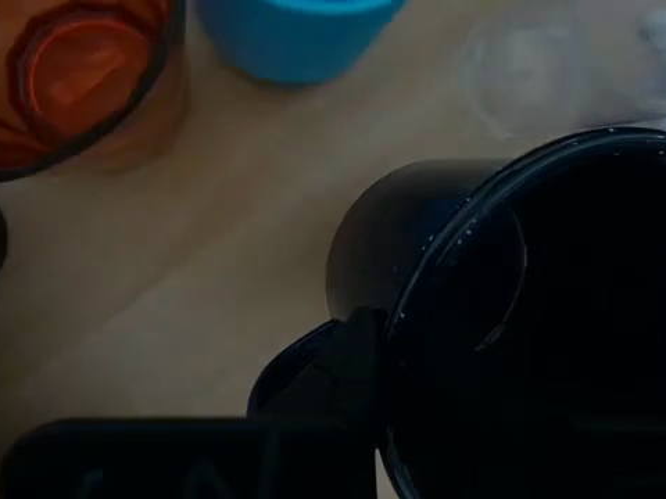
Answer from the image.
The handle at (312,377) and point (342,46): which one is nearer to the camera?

handle at (312,377)

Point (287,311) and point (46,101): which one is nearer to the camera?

point (46,101)

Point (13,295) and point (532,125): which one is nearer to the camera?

point (13,295)

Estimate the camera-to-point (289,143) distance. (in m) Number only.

0.216

